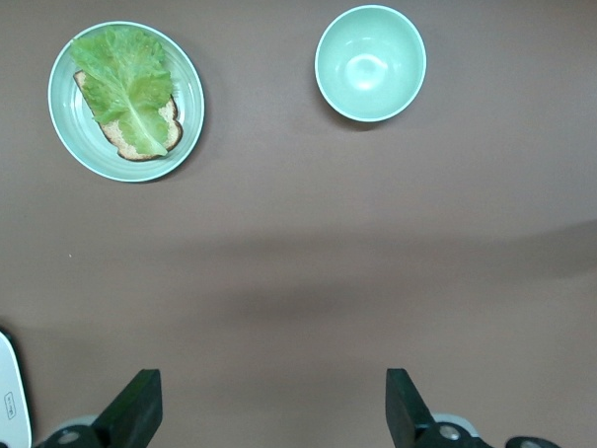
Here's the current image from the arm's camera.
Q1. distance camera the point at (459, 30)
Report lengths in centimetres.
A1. 51 cm.

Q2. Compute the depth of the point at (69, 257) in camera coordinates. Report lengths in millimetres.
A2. 549 mm.

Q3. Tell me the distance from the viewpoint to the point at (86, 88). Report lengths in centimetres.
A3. 49 cm.

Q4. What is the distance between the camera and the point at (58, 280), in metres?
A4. 0.55 m.

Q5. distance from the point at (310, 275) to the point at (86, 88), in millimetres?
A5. 389 mm.

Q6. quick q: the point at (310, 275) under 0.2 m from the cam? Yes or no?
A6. No.

